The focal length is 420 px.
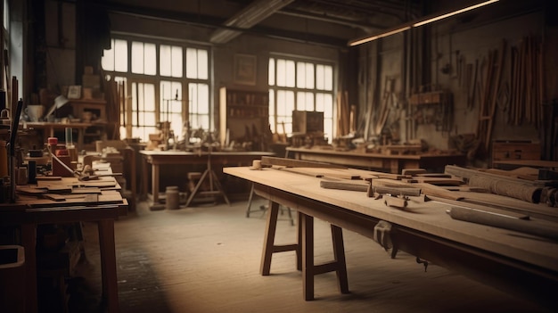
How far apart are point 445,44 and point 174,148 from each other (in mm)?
5850

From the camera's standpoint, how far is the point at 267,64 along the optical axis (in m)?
9.79

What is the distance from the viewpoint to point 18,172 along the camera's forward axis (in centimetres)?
270

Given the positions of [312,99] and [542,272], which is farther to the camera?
[312,99]

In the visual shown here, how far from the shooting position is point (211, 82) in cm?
923

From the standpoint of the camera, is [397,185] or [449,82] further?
[449,82]

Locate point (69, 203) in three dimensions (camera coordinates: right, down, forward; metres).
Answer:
(-1.06, 0.24, 2.11)

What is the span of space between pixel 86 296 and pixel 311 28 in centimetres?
855

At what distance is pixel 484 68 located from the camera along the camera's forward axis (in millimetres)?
7777

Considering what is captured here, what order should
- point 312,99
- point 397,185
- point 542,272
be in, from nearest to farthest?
point 542,272
point 397,185
point 312,99

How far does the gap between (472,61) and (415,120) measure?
170cm

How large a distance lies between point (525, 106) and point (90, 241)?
22.9 ft

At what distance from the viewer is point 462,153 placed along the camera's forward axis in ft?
22.4

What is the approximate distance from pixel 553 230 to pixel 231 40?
8678mm

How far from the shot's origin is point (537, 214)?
160cm

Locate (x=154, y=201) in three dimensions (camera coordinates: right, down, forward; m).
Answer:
(-2.07, 0.74, 6.93)

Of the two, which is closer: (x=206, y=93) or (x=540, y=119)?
(x=540, y=119)

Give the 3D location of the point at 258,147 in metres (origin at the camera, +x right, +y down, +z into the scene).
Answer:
(-0.48, -0.20, 9.54)

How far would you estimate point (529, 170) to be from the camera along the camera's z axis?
10.7ft

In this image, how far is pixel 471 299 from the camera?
3080 millimetres

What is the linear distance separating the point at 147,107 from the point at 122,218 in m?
3.32

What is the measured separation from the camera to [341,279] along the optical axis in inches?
126

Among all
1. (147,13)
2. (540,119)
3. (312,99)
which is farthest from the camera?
(312,99)
